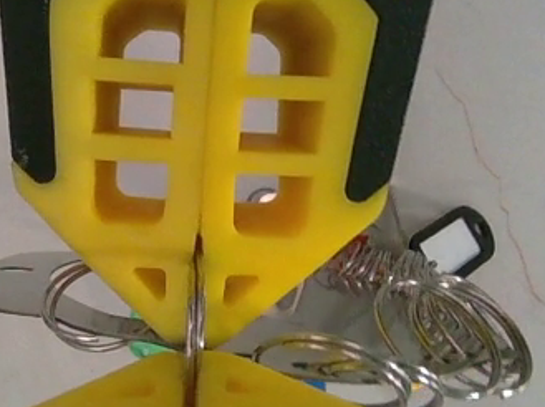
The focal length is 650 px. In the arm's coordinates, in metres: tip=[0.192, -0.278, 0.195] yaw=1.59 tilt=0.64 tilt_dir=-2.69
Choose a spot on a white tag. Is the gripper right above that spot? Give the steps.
White tag: at (453, 239)
Going straight down, the gripper lands at: (325, 282)
Gap right in the image ≈ 0.048 m
Gap up in the image ≈ 0.016 m
Image right, in the arm's axes = (cos(yaw), sin(yaw)) = (cos(1.59), sin(1.59)) = (-0.019, 1.000)
Image up, in the arm's axes = (-sin(yaw), cos(yaw)) = (-1.000, -0.019)
Move = gap right × image right + gap up × image up = 0.048 × (-0.019, 1.000) + 0.016 × (-1.000, -0.019) = (-0.017, 0.048) m
Goal = tip + move = (0.192, -0.278) + (-0.017, 0.048) = (0.175, -0.230) m
Length of the move = √((-0.017)² + 0.048²) = 0.051 m
Lined up (within 0.02 m)? 0.051 ≥ 0.02, so no
